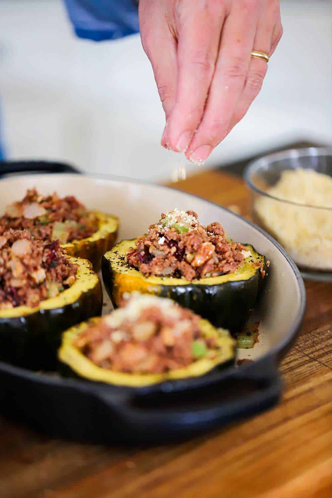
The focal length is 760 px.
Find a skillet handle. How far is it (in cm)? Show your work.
Pixel: (199, 405)
Endpoints: (123, 421), (282, 385)
Span in the image = sqrt((282 - 123)**2 + (421 - 385)**2) = 163 px
True span ~ 9.6 cm
Distance = focal length * true span / span in the image = 760 * 9.6 / 163 = 44.8 cm
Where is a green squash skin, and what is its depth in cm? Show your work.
Pixel: (206, 297)
Endpoints: (104, 282), (254, 303)
Span in the image = sqrt((254 - 104)**2 + (303 - 282)**2) = 151 px
True span ~ 12.1 cm
Distance = focal length * true span / span in the image = 760 * 12.1 / 151 = 60.9 cm
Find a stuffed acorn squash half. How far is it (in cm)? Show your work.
Pixel: (145, 344)
Endpoints: (59, 349), (233, 340)
Span in the image = sqrt((233 - 59)**2 + (349 - 340)**2) = 174 px
True span ~ 11.3 cm
Distance = focal length * true span / span in the image = 760 * 11.3 / 174 = 49.4 cm
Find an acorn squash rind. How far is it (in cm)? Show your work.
Pixel: (141, 379)
Endpoints: (62, 363), (234, 357)
Span in the image = sqrt((234 - 62)**2 + (363 - 357)**2) = 172 px
True span ~ 11.0 cm
Distance = focal length * true span / span in the image = 760 * 11.0 / 172 = 48.6 cm
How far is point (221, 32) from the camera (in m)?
0.578
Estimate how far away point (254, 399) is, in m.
0.450
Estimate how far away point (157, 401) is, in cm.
46.2
